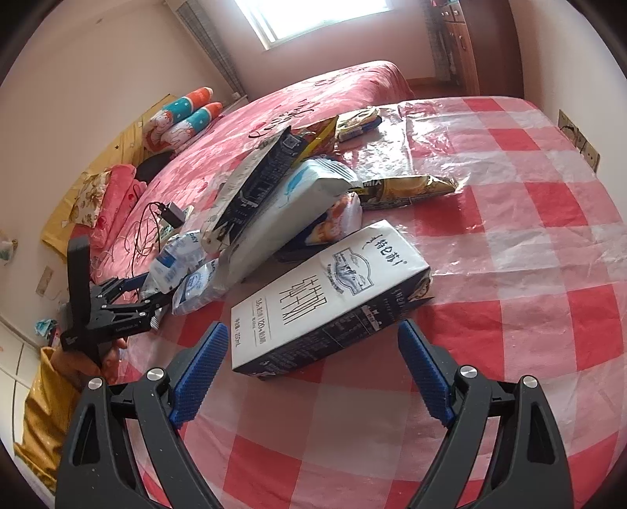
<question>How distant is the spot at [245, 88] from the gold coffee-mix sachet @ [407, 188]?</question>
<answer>311.3 cm.</answer>
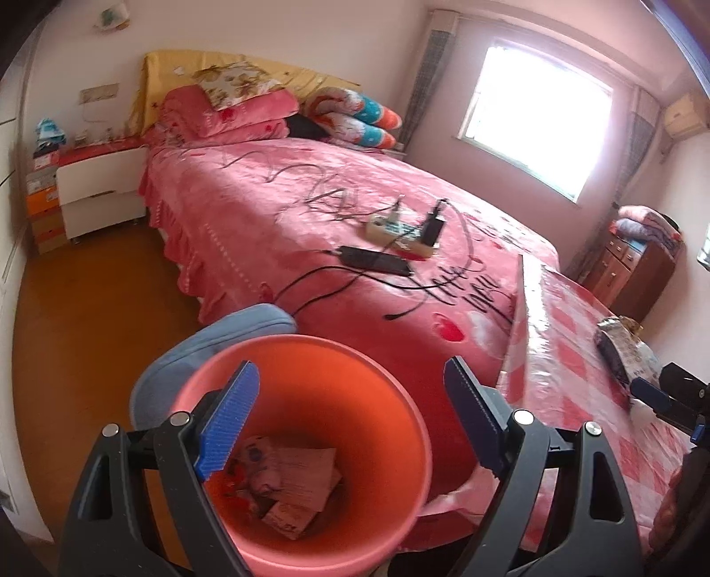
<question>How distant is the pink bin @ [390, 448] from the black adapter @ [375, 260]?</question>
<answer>33.2 cm.</answer>
